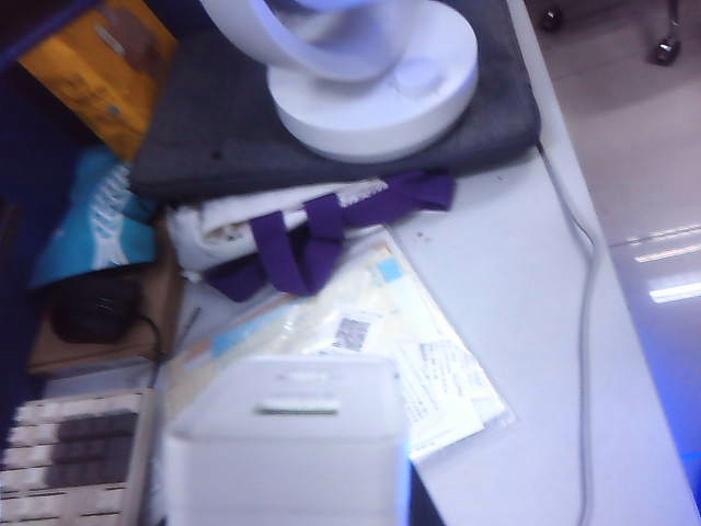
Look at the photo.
Operator: depth from camera for pixel <608, 162>
Use inches. Digits only.
Robot: 50.9
Operator: Check which of pixel <682, 31> and pixel <435, 21> is farther from the camera.
Robot: pixel <682, 31>
Operator: Quick one: how much further out is pixel <625, 84> than pixel <283, 235> (inches)? Digits only.
Robot: 36.2
Operator: distance camera pixel <114, 396>
Use inches. Digits only.
Robot: 18.5
Operator: I'd like the distance from the camera to pixel <356, 253>. Use inches. Digits only.
Robot: 19.4
